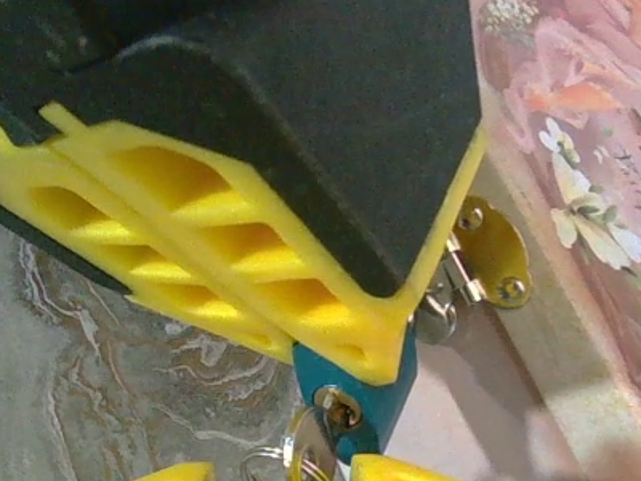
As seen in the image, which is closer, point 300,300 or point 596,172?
point 300,300

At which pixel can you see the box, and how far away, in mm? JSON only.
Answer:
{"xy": [628, 188], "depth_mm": 148}

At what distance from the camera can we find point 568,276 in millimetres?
115

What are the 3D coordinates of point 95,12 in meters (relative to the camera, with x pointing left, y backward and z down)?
(0.015, -0.042, -0.016)

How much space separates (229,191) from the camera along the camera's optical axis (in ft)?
0.200

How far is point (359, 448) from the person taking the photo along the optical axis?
0.099 m

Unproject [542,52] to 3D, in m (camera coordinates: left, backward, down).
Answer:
(-0.053, -0.155, -0.045)

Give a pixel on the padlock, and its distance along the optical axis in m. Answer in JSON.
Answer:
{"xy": [366, 388], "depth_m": 0.097}

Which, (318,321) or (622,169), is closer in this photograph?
(318,321)

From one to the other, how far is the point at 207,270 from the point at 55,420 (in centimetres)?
8.1

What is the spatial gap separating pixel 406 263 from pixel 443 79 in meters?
0.024

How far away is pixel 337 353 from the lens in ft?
0.295

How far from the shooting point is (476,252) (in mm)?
120

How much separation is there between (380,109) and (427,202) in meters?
0.015

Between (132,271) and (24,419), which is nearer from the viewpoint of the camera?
(132,271)

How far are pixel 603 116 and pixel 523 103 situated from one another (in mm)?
34

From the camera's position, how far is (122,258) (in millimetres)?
82

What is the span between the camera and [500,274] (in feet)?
0.384

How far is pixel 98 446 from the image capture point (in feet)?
0.448

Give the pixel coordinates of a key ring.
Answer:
[286,476]
